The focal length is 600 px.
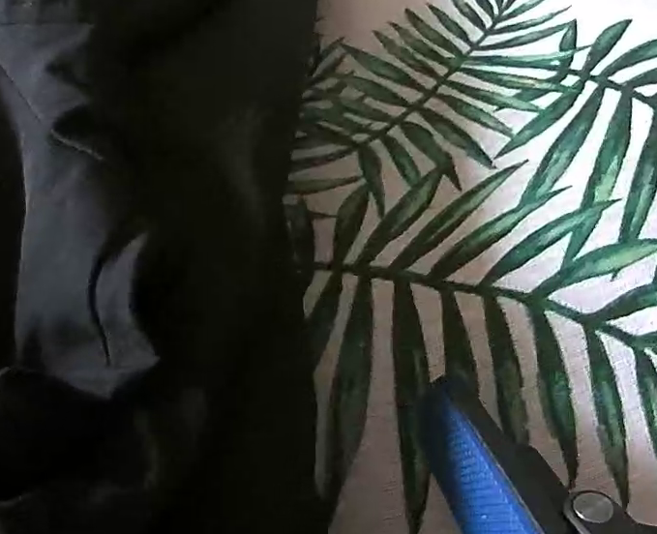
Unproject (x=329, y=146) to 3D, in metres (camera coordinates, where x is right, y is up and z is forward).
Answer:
(0.001, 0.034, 0.167)

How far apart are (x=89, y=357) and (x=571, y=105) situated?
13.7 cm

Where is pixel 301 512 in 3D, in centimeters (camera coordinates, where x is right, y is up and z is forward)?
(-0.4, -4.7, 10.8)

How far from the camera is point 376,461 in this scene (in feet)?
0.384

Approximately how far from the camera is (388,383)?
12.4 cm

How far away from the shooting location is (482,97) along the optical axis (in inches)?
6.50

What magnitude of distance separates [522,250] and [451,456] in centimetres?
5.3

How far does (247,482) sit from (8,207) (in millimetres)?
74

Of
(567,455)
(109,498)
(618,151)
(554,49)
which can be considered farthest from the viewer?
(554,49)

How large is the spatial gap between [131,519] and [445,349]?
7.2 cm

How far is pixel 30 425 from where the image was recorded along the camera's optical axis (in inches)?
3.22

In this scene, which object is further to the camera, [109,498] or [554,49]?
[554,49]

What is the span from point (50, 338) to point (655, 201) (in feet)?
0.451

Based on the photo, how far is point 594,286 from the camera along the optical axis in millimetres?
126

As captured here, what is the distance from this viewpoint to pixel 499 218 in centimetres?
14.1

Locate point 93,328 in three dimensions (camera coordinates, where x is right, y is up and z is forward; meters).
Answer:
(-0.039, -0.011, 0.095)

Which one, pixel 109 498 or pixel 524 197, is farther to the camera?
pixel 524 197

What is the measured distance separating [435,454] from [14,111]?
11.4 cm

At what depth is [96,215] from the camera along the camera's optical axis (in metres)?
0.100

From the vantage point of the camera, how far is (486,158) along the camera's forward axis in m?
0.152

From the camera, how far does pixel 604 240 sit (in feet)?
0.428

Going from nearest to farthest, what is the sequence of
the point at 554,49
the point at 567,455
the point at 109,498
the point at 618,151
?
the point at 109,498 → the point at 567,455 → the point at 618,151 → the point at 554,49

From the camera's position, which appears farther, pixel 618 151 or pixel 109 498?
pixel 618 151
